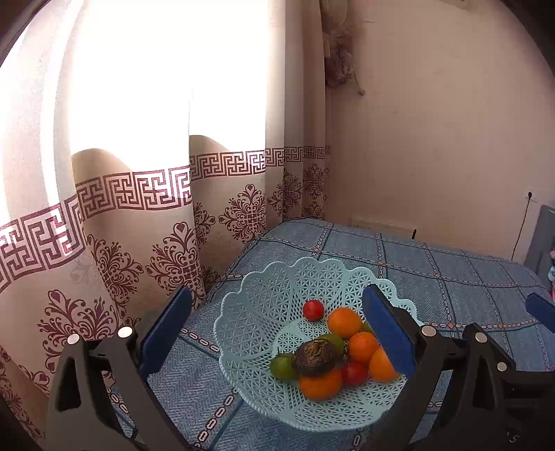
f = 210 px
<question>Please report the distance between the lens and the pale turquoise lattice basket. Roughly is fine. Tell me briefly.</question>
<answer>9 inches from the camera.</answer>
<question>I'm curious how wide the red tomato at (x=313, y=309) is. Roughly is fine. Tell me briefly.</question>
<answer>1 inch</answer>
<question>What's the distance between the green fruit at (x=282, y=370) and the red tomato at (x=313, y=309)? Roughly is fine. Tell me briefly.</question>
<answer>I get 4 inches.</answer>
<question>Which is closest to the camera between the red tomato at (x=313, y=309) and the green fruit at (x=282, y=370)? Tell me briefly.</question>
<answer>the green fruit</answer>
